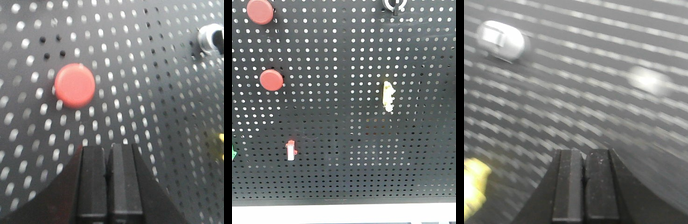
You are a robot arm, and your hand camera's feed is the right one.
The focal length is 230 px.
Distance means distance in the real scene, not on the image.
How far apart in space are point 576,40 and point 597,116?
8.4cm

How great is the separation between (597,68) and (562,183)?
0.173m

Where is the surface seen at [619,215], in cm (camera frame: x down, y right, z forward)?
(3.2, 1.3, 7.2)

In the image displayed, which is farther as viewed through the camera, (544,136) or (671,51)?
(544,136)

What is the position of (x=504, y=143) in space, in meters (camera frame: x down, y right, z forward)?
(0.036, -0.081, 0.268)

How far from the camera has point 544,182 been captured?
88 mm

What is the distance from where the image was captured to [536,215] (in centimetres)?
6.9

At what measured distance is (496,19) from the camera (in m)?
0.262

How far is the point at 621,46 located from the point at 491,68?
0.148 meters

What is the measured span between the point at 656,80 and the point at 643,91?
0.058 feet

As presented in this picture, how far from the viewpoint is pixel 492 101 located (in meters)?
0.270

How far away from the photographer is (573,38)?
242mm

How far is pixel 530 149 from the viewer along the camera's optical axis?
0.859 feet

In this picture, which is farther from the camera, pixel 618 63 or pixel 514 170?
pixel 514 170

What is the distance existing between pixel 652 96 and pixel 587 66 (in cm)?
7.3

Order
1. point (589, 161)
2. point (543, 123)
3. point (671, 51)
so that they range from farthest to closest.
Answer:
point (543, 123), point (671, 51), point (589, 161)

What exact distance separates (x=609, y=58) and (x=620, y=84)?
0.096 ft

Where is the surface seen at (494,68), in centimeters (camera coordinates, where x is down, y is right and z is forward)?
(-5.0, -9.3, 26.5)

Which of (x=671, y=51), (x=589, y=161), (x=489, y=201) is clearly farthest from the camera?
(x=489, y=201)

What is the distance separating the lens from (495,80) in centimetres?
26.8

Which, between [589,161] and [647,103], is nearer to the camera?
[589,161]

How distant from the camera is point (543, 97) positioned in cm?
25.6

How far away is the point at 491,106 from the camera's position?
271 millimetres
